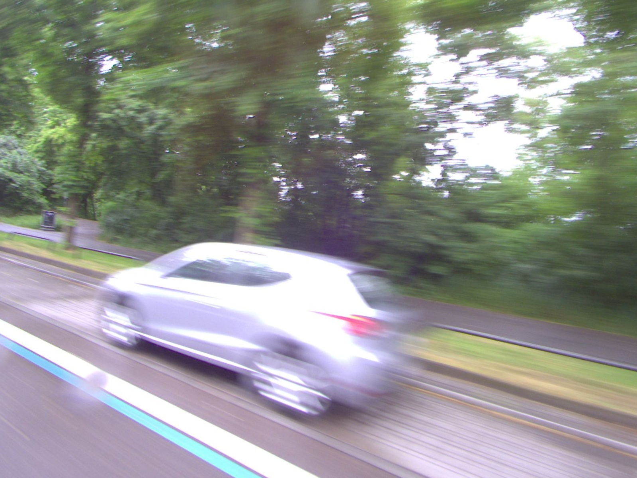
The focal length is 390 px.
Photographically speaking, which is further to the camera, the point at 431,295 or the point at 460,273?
the point at 460,273

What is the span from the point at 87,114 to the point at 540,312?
1485 cm

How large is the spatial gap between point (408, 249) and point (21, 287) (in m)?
9.86

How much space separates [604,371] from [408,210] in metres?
10.0

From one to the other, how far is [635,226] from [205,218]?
52.8 feet

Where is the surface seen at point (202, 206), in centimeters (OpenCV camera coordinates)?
(-607, -163, 2069)

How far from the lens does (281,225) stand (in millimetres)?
15962

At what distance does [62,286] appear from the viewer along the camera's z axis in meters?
8.62

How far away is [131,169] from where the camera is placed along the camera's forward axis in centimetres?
2496

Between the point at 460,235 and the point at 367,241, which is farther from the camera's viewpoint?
the point at 367,241

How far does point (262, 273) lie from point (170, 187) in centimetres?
2088

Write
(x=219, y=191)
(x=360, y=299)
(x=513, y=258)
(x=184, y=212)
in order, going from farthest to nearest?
(x=219, y=191), (x=184, y=212), (x=513, y=258), (x=360, y=299)

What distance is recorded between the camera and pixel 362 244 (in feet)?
50.5

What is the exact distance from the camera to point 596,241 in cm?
942

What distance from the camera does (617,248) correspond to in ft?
30.9

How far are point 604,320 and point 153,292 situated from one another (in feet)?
34.2

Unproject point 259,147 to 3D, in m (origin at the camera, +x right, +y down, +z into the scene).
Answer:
(-1.29, -1.94, 8.79)

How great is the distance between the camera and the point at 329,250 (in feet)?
58.4

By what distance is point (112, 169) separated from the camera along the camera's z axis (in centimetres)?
2213

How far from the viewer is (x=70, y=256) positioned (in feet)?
39.0

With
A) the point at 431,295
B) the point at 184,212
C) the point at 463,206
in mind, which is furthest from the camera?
the point at 184,212

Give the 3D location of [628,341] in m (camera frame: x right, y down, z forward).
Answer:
(6.52, 2.08, 8.07)

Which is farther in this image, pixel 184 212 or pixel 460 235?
pixel 184 212
